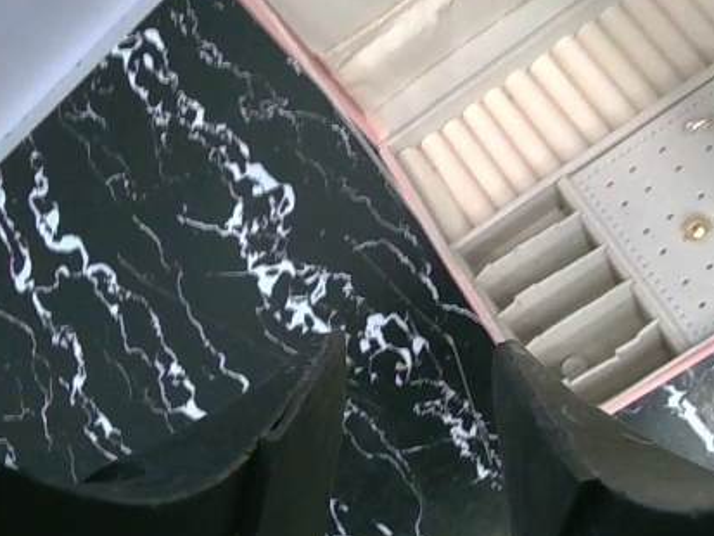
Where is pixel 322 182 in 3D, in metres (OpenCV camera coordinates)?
(-0.022, -0.057, 0.450)

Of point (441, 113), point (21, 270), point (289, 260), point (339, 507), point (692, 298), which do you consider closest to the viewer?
point (692, 298)

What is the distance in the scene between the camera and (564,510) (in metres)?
0.068

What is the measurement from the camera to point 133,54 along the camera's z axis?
53.6 cm

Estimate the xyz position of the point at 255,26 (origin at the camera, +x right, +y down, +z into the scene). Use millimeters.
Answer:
(-73, -175, 496)

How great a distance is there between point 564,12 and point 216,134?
265 millimetres

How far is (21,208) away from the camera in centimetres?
55.0

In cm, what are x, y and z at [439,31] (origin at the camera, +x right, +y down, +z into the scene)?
(4.0, -11.4, 32.3)

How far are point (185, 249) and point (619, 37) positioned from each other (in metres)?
0.313

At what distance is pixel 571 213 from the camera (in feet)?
1.028

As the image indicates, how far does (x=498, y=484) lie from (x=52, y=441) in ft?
1.041

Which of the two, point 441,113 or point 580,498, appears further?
point 441,113

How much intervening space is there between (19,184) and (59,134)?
51 mm

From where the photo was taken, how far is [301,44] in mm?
299

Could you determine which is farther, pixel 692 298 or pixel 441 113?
pixel 441 113

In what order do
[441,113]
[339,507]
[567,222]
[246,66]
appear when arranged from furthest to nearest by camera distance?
[246,66] > [339,507] > [441,113] > [567,222]

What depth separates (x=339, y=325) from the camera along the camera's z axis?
1.399ft

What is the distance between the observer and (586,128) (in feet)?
1.050

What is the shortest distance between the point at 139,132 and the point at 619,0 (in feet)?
1.160

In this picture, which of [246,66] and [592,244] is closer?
[592,244]

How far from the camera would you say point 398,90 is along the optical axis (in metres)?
0.349

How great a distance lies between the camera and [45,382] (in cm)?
50.8

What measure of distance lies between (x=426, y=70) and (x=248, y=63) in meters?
0.191
